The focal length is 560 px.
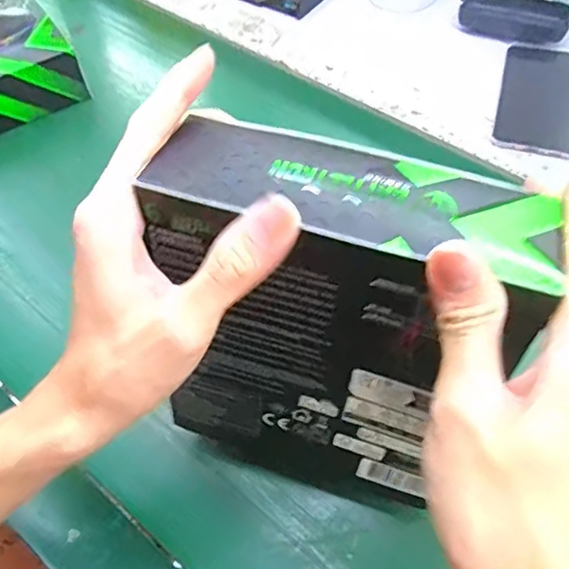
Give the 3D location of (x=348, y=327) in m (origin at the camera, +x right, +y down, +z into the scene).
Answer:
(0.027, 0.018, 0.236)

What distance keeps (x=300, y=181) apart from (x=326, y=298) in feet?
0.155

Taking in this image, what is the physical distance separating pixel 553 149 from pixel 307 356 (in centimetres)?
37.0

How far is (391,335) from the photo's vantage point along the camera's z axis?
0.229m

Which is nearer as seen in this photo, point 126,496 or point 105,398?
point 105,398

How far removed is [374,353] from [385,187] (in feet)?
0.231

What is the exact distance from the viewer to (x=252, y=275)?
0.201 m

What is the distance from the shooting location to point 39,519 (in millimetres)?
331

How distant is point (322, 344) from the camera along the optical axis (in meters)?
0.248

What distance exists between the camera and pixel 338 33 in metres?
0.617

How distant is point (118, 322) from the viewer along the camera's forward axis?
0.213 meters

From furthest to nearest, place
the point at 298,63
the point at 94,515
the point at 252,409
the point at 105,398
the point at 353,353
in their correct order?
the point at 298,63
the point at 94,515
the point at 252,409
the point at 353,353
the point at 105,398

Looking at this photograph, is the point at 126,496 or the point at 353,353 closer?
the point at 353,353

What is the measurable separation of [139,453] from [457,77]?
18.12 inches

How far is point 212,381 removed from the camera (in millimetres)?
298

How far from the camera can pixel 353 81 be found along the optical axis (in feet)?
1.871

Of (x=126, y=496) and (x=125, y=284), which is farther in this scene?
(x=126, y=496)

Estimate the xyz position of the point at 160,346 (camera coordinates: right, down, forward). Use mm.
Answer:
(-45, 23, 204)

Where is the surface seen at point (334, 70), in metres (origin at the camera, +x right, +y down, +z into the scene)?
(0.051, -0.218, 0.581)

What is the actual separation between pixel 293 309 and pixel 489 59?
46.7 centimetres

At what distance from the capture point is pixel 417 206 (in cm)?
21.0

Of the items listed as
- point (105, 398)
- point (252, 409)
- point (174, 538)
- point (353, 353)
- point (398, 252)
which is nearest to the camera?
point (398, 252)

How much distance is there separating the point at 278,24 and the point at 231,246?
0.510m
